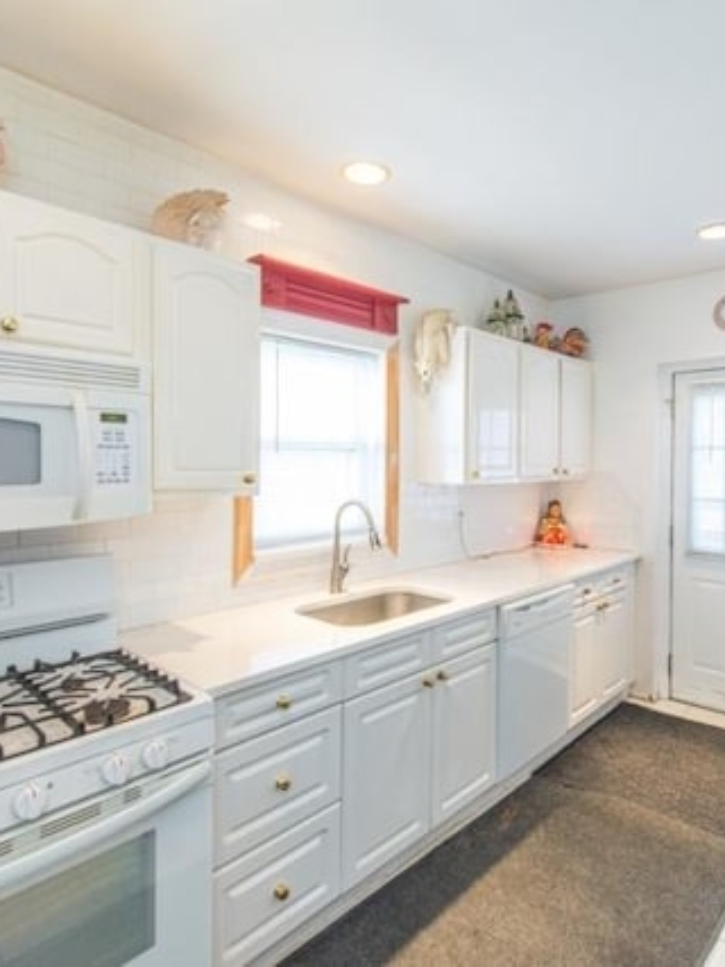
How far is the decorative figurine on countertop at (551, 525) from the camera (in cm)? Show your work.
Edge pixels: (553, 498), (554, 547)
Physical span ≈ 31.3 cm
Apparent span = √((554 − 553)² + (547 − 498)²) = 49 px
Focal length ≈ 620 px
Distance = focal length × physical span / apparent span = 620 × 31.3 / 49 = 396.0 cm
